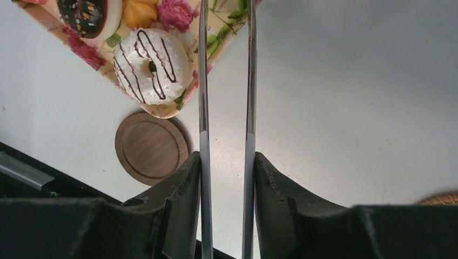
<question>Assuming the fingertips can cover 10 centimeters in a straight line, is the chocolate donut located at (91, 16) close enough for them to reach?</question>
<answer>no</answer>
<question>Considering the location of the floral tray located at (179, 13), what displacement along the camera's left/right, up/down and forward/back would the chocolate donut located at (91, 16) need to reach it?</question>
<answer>right 6.6 centimeters, up 1.4 centimeters and forward 2.5 centimeters</answer>
